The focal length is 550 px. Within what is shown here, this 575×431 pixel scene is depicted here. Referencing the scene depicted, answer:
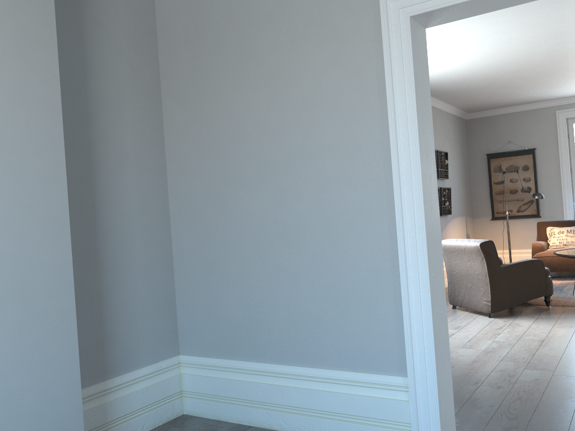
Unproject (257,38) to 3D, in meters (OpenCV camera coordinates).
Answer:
(-0.17, -0.99, 3.07)

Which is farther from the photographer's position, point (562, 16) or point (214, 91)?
point (562, 16)

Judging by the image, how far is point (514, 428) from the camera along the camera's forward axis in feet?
9.21

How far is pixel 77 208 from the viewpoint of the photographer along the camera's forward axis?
2937 millimetres

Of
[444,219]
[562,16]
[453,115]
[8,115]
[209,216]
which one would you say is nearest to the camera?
[8,115]

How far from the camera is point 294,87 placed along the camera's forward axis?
9.67 ft

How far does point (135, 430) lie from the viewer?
311 centimetres

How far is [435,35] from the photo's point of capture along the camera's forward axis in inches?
197

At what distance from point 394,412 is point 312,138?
143 cm

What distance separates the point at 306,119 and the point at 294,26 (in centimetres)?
50

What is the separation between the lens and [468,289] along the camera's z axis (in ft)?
19.3

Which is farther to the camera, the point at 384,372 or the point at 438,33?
the point at 438,33

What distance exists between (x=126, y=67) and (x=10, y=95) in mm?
997

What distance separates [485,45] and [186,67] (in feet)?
11.2

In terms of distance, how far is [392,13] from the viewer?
2.61 metres

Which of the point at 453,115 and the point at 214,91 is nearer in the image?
the point at 214,91

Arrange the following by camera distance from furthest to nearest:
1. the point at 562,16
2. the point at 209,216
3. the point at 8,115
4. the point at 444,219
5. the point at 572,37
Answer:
1. the point at 444,219
2. the point at 572,37
3. the point at 562,16
4. the point at 209,216
5. the point at 8,115

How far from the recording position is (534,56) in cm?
598

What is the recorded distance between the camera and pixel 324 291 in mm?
2894

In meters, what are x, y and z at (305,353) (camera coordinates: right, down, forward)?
(0.10, 0.74, 2.97)

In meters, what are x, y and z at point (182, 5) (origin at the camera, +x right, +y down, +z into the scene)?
(-0.64, -1.29, 3.37)

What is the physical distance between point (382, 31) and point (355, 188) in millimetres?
767

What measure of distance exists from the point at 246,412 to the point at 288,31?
214 centimetres
